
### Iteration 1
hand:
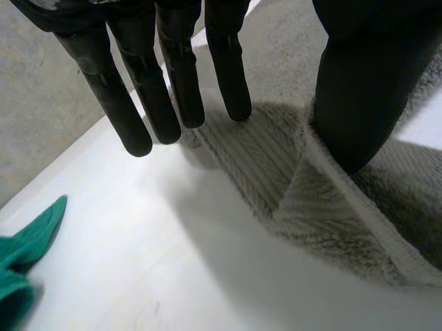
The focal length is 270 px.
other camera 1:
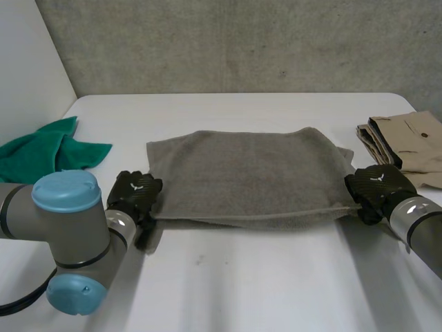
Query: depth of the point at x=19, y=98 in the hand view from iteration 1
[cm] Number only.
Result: 54.5
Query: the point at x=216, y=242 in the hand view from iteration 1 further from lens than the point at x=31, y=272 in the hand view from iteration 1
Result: No

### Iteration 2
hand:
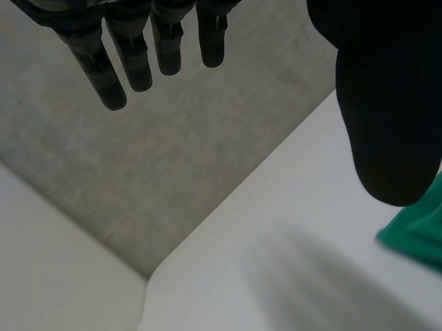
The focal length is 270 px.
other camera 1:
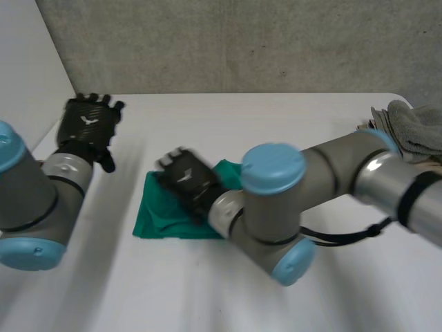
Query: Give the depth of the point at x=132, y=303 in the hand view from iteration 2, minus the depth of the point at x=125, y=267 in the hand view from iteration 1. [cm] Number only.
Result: 36.4
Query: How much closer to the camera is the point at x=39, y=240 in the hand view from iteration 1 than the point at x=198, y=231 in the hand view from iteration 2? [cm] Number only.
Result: 38.1
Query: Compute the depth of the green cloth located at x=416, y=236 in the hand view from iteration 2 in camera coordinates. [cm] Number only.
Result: 22.7
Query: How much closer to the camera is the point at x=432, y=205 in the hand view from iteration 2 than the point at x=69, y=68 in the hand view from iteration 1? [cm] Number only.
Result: 33.2
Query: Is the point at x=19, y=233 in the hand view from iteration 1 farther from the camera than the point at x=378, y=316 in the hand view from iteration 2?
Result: Yes
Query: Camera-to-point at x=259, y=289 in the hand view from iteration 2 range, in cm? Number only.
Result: 32.3
